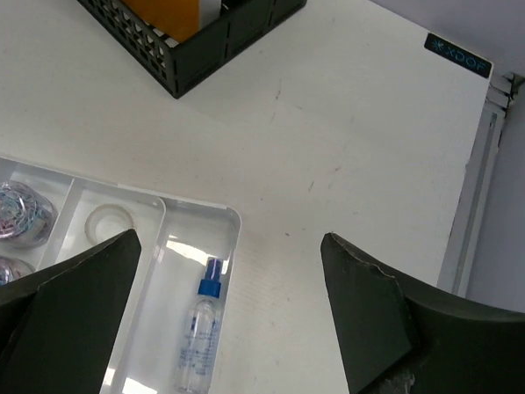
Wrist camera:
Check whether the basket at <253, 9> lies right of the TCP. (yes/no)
Yes.

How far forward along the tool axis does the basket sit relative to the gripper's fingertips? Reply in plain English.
Along the gripper's pointing direction, the basket lies ahead of the fingertips by 35.1 cm.

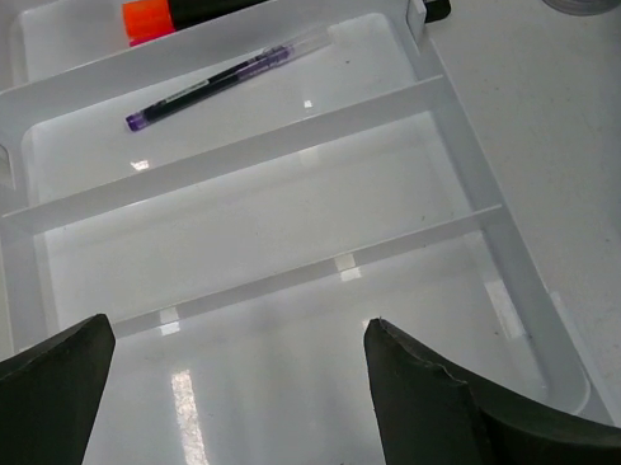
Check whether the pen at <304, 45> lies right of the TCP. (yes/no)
Yes.

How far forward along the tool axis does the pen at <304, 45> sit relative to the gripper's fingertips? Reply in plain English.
Along the gripper's pointing direction, the pen at <304, 45> lies ahead of the fingertips by 23.8 cm.

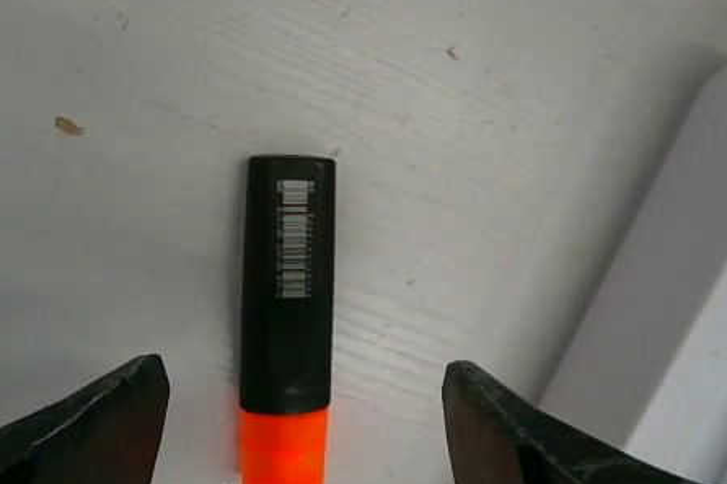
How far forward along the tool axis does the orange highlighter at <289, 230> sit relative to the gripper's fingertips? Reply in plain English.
Along the gripper's pointing direction, the orange highlighter lies ahead of the fingertips by 3.8 cm.

